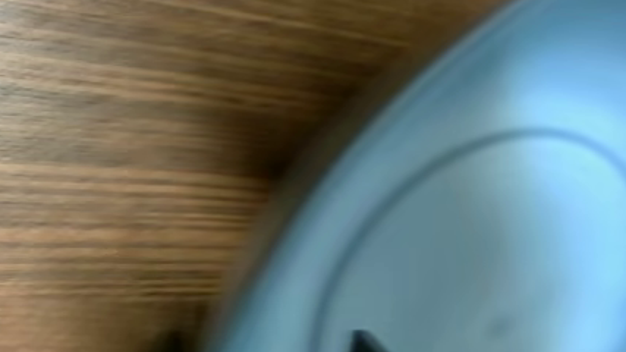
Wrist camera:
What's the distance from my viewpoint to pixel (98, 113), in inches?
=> 3.9 in
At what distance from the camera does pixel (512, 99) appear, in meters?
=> 0.123 m
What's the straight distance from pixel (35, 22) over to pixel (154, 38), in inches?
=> 0.9 in
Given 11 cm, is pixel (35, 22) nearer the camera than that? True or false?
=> true
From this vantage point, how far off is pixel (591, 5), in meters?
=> 0.124 m
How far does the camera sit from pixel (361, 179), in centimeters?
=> 11.6 cm
